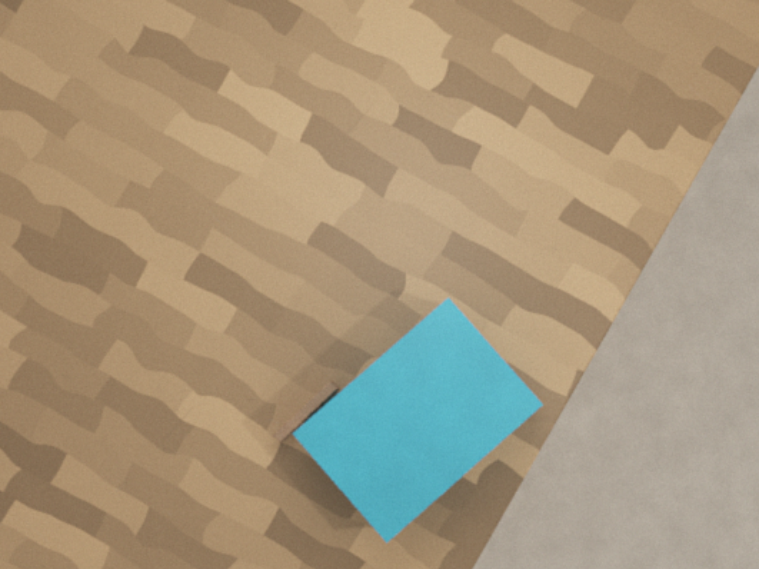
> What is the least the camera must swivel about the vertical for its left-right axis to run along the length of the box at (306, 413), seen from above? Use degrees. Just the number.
43
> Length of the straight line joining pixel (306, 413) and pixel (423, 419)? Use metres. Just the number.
0.138
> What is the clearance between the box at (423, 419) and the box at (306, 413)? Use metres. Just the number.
0.008
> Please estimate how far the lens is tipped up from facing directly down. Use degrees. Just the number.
9
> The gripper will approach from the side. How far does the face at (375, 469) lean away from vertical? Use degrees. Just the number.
90
